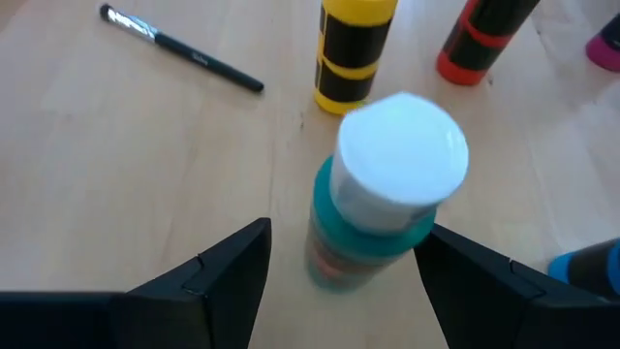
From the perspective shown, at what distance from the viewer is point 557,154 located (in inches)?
7.42

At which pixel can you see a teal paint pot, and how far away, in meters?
[373,228], 0.065 meters

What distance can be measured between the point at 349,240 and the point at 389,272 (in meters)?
0.091

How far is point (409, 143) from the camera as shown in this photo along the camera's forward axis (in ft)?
0.204

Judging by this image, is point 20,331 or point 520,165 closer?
point 20,331

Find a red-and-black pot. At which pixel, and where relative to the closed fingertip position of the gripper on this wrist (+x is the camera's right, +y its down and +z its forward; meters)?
(480,44), offset (0.087, -0.096, 0.071)

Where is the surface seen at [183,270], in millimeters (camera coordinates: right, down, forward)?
(-28, 20, 67)

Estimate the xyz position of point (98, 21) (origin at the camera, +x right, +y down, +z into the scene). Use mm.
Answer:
(-149, -108, 215)

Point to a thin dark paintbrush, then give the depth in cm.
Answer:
[182, 47], 20.0 cm

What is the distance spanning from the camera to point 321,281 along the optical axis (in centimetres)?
14.2

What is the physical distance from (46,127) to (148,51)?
75mm

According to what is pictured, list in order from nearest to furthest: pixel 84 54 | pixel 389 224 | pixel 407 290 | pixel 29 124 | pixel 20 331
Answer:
pixel 20 331 → pixel 389 224 → pixel 407 290 → pixel 29 124 → pixel 84 54

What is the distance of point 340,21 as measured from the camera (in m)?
0.136

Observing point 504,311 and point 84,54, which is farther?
point 84,54

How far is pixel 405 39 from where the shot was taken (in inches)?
8.92

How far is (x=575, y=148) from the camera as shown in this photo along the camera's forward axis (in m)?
0.191

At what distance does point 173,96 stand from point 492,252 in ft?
0.600

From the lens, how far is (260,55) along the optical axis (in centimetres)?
20.9

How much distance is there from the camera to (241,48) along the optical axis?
211mm

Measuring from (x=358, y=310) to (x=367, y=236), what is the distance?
0.287ft

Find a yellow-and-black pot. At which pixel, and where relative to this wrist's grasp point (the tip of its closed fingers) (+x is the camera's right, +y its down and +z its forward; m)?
[351, 53], offset (0.008, -0.078, 0.039)
